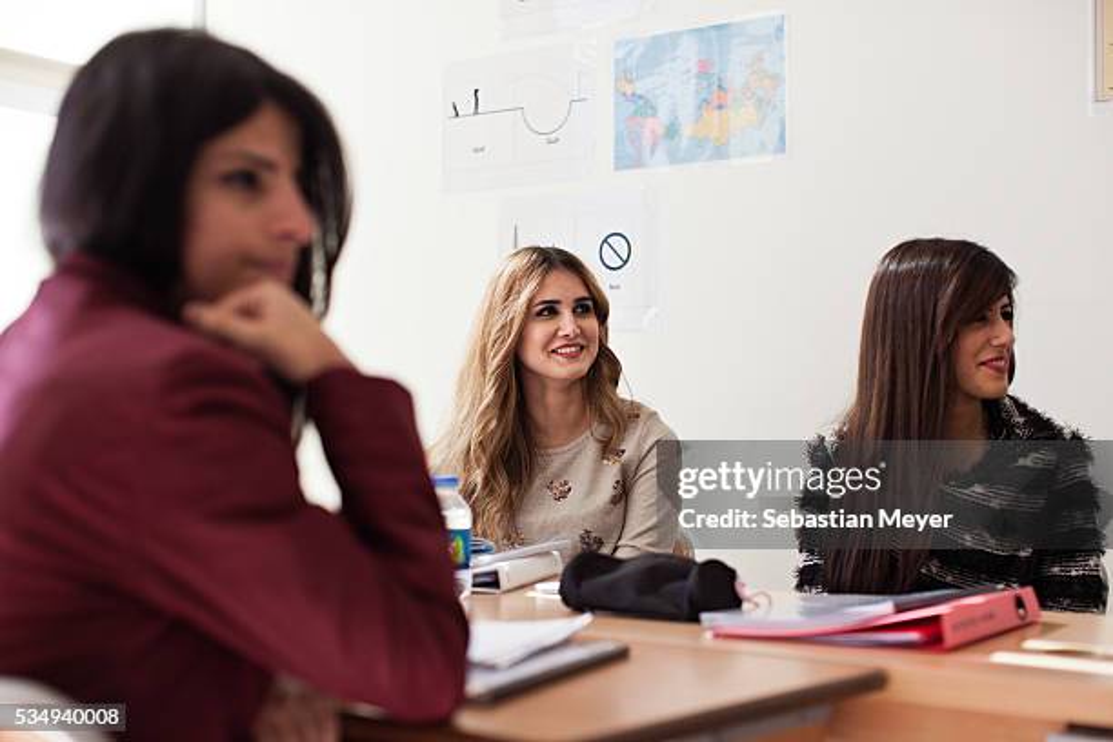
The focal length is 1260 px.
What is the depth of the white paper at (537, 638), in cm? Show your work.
Edge pixels: (470, 628), (591, 621)
True span ≈ 12.8 cm
Apparent span = sqrt((591 - 470)^2 + (628 - 621)^2) = 121 px
Depth = focal length * true span / apparent span = 1260 * 12.8 / 121 = 133.3 cm
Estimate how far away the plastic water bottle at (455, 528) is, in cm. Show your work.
Edge pixels: (441, 474), (468, 595)
True span ≈ 18.9 cm
Apparent span = sqrt((468 - 441)^2 + (595 - 474)^2) = 124 px
Depth = focal length * true span / apparent span = 1260 * 18.9 / 124 = 192.0 cm
